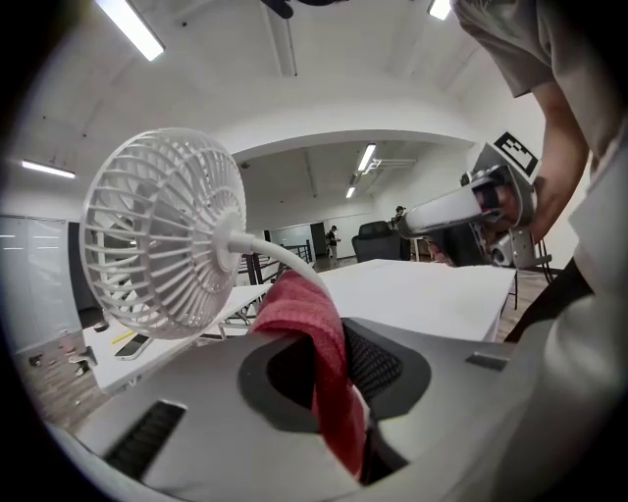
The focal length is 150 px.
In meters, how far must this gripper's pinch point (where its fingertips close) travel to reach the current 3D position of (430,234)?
0.120

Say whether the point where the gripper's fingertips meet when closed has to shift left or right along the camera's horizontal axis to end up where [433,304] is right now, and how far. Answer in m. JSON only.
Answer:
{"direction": "right", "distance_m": 0.228}

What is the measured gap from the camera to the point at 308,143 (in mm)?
1526

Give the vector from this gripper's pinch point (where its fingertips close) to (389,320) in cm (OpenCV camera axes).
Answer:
(11.4, 9.8, 15.1)

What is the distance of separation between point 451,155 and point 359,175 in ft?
8.103

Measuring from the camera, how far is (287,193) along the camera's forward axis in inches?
203.65

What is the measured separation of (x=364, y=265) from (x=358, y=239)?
28.81 inches

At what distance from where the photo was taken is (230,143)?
1375 millimetres

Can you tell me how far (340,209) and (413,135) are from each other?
3805mm

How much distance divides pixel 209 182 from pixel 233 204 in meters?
0.028

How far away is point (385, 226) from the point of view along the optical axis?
57.68 inches

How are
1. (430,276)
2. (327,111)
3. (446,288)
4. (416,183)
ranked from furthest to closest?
(416,183)
(327,111)
(430,276)
(446,288)

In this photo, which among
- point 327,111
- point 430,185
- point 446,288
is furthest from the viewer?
point 430,185

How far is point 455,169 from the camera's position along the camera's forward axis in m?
2.211

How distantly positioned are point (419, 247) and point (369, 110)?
12.424ft

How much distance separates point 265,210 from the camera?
517.3 cm

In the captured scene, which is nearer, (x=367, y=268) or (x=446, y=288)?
(x=446, y=288)

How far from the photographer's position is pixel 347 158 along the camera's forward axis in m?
3.996

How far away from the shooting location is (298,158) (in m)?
3.542

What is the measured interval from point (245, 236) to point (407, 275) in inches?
22.82

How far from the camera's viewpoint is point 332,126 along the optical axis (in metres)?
1.386

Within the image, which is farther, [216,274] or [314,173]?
[314,173]

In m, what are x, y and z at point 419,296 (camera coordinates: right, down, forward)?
(0.235, 0.135, 0.330)

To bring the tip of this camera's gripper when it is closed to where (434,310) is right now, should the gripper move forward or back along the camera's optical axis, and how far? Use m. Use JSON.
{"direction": "forward", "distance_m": 0.141}

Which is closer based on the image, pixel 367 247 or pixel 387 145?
pixel 367 247

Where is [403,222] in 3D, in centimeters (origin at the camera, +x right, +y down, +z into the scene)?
(8.1, -2.3, 14.6)

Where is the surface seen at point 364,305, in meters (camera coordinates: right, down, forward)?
(0.095, 0.157, 0.354)
